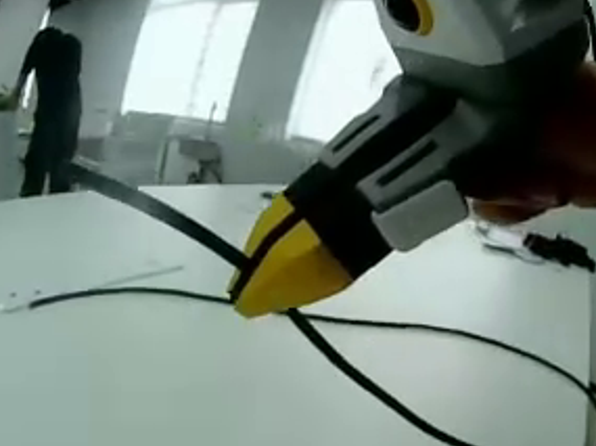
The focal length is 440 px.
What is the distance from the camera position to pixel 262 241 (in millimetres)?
197

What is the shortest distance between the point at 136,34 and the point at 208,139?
2.329m

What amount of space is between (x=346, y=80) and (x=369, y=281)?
2573 millimetres

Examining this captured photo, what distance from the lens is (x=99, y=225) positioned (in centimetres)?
83.5

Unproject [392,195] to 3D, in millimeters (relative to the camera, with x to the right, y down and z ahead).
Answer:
(34, -10, 160)

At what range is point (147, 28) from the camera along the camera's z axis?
15.233 feet

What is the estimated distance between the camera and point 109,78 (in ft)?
16.618

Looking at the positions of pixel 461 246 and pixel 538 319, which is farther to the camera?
pixel 461 246

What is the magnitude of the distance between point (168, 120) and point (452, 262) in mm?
2916

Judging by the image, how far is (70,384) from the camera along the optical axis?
33.6 cm

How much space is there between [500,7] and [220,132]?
151.34 inches

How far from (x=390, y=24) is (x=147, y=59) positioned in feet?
16.682

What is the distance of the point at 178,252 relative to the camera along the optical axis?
0.735 meters

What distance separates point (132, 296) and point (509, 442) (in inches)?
18.38

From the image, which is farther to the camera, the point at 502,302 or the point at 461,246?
the point at 461,246

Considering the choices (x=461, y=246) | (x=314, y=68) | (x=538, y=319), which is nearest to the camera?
(x=538, y=319)

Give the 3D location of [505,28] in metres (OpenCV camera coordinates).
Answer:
(0.065, -0.072, 0.133)

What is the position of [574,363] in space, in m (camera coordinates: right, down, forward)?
(0.403, 0.198, 0.535)

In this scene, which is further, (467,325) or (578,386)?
(467,325)

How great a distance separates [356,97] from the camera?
300.4 centimetres

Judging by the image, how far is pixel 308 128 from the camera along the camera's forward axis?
10.735 feet

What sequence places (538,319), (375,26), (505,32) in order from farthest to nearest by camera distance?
(375,26) > (538,319) > (505,32)

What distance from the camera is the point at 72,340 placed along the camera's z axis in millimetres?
407
